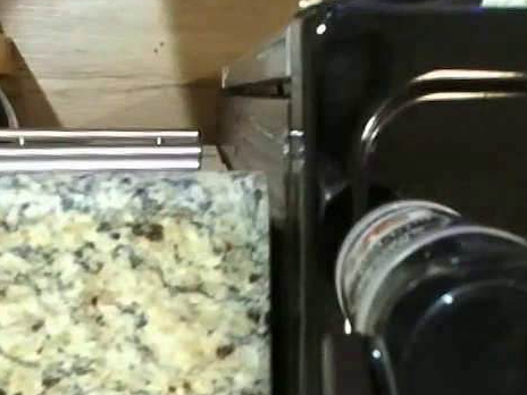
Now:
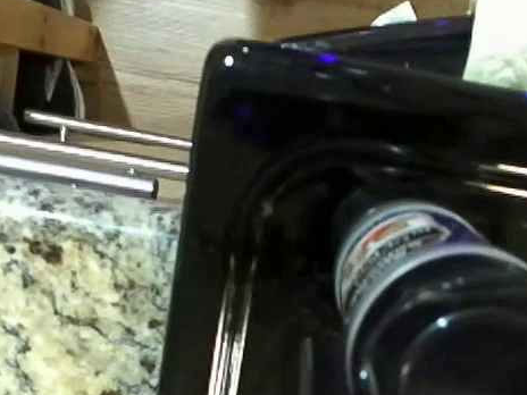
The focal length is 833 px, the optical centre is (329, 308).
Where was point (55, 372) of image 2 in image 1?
[172, 339]
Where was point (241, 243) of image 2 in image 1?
[356, 180]
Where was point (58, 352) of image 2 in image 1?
[172, 321]
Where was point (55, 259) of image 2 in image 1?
[157, 237]
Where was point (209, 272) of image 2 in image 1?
[329, 212]
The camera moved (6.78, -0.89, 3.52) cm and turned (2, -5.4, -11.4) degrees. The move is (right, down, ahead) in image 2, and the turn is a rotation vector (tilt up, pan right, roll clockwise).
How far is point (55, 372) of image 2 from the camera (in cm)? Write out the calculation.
In image 1: (172, 339)
Lens distortion: small
With the camera's turn undone = (172, 339) rotated by (-2, 5.4, 11.4) degrees = (246, 344)
Disparity in x = 246 - 55 = 191 px
Pixels from centre = 246 - 329 = -83 px
Depth = (focal length · move right - pixels from centre · move ahead) / disparity = (833 · 6.78 - (-83) · 3.52) / 191 = (5647.74 - (-292.16)) / 191 = 5939.9 / 191 = 31.1 cm
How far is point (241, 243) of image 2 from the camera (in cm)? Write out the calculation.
In image 1: (356, 180)
Lens distortion: small
With the camera's turn undone = (356, 180) rotated by (-2, 5.4, 11.4) degrees = (456, 224)
Disparity in x = 456 - 241 = 215 px
Pixels from centre = 456 - 329 = 127 px
Depth = (focal length · move right - pixels from centre · move ahead) / disparity = (833 · 6.78 - 127 · 3.52) / 215 = (5647.74 - 447.04) / 215 = 5200.7 / 215 = 24.2 cm
